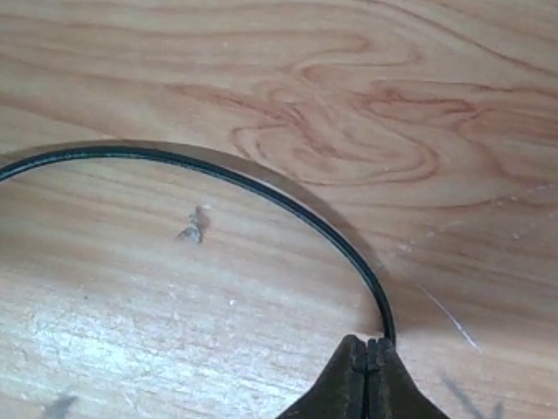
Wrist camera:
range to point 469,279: 6in
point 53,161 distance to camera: 6in
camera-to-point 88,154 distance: 6in
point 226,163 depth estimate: 6in
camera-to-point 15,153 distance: 7in
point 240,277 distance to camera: 6in
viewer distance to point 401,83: 5in
